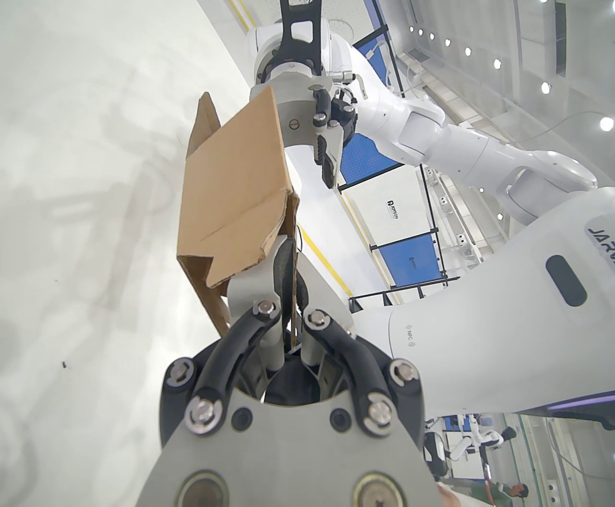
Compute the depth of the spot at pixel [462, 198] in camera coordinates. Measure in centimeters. Roughly 515 centimeters.
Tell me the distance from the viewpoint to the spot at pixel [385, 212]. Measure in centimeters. Roughly 367 centimeters.
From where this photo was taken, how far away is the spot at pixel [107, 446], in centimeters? Roughly 16 centimeters.
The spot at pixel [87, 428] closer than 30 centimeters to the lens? Yes.
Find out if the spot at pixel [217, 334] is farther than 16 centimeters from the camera Yes.
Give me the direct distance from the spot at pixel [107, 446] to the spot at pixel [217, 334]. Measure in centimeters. Roughly 15 centimeters.
